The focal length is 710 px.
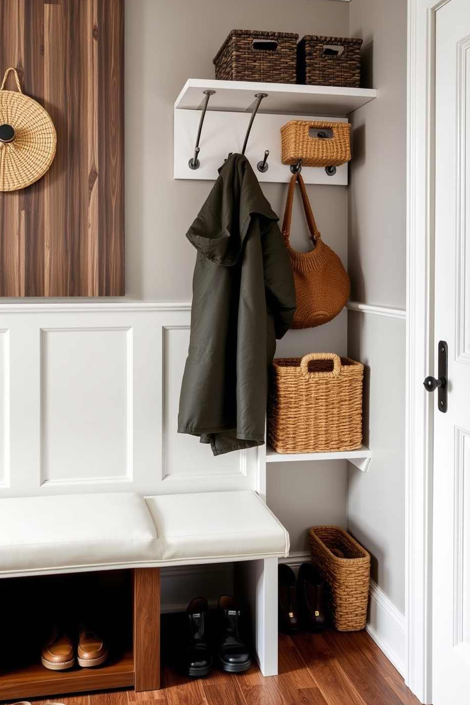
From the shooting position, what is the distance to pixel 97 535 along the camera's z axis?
2.06 m

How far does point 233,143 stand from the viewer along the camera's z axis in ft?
8.39

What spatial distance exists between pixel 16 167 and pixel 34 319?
0.51 meters

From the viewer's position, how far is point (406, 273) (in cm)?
215

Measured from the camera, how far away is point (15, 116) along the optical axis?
2.37 meters

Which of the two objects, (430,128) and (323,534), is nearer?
(430,128)

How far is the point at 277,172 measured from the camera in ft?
8.52

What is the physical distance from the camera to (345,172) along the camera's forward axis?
8.74 feet

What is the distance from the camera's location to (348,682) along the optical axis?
7.21 feet

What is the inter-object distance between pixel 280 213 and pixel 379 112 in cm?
50

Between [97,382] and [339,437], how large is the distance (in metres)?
0.87

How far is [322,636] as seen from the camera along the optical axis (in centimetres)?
250

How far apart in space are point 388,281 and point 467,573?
37.4 inches

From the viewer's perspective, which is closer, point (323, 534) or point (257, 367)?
point (257, 367)

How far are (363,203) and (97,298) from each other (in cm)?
102

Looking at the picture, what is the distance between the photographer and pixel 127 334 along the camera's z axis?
2.50 metres

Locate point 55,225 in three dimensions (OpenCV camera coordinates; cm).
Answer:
(-62, -44, 244)

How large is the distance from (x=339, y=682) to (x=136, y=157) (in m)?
1.87

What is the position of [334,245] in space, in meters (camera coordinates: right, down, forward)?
(0.38, -0.41, 2.70)

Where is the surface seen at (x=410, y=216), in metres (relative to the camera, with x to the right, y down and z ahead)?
(0.52, -0.40, 2.10)

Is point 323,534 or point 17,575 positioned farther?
point 323,534
